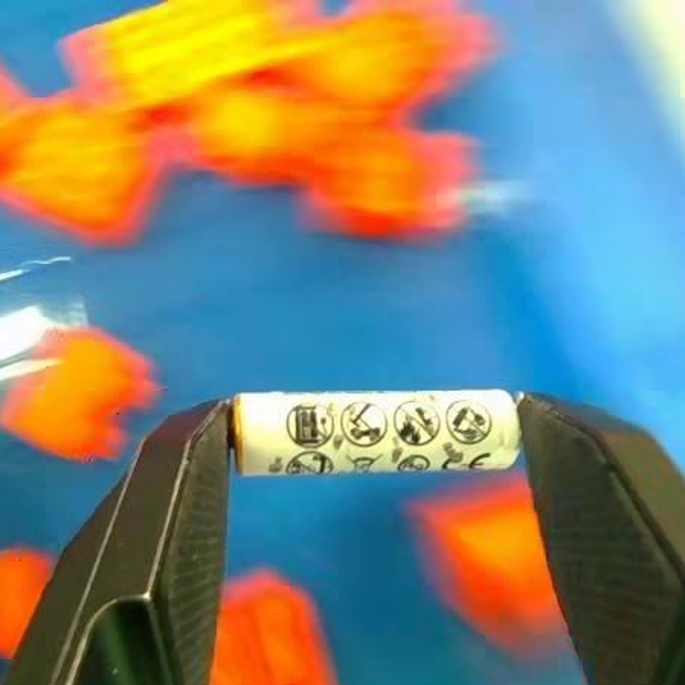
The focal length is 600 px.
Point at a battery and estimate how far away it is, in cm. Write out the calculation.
Position in the image: (305, 434)
Edges: (235, 434), (519, 431)
Size in pixels = √((519 − 235)² + (434 − 431)²) = 284 px
Real size ≈ 4.7 cm
Distance from the camera = focal length × real size / size in pixels = 600 × 4.7 / 284 = 9.9 cm
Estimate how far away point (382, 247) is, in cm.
17.2
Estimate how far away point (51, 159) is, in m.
0.160
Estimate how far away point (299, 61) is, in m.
0.171
